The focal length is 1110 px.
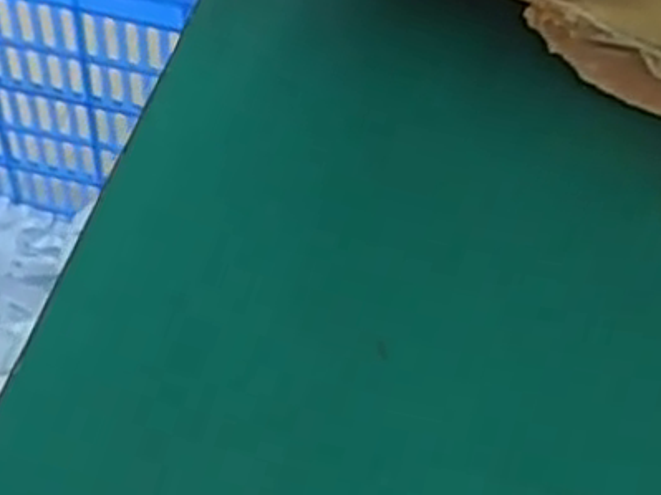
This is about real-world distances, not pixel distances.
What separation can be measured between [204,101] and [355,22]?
69 millimetres

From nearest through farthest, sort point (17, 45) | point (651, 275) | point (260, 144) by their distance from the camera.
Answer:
point (651, 275), point (260, 144), point (17, 45)

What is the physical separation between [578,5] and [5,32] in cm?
68.8

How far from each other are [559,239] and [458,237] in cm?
3.9

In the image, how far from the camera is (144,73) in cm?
96.2

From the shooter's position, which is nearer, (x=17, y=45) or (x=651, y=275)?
(x=651, y=275)

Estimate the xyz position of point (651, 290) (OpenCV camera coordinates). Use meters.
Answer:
(0.114, 0.015, 0.390)

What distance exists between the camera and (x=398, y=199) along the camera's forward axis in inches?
16.78

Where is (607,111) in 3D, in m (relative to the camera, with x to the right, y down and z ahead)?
(0.099, -0.048, 0.392)

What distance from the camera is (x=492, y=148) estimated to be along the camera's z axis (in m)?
0.405

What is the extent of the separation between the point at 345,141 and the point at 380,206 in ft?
0.093

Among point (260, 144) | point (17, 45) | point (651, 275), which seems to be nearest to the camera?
point (651, 275)

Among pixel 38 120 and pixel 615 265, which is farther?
pixel 38 120

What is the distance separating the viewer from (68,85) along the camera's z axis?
994 millimetres

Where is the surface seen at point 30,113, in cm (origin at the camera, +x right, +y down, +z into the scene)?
(-27.9, -12.5, 103.1)

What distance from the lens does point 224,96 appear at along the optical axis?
0.434 metres

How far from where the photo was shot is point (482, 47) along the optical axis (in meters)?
0.399

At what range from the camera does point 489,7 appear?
1.347ft

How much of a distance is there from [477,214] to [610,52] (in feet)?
0.253

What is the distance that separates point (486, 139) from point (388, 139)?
0.123ft

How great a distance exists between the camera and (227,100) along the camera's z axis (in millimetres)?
433

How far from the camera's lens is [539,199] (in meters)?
0.403

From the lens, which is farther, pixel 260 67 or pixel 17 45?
pixel 17 45
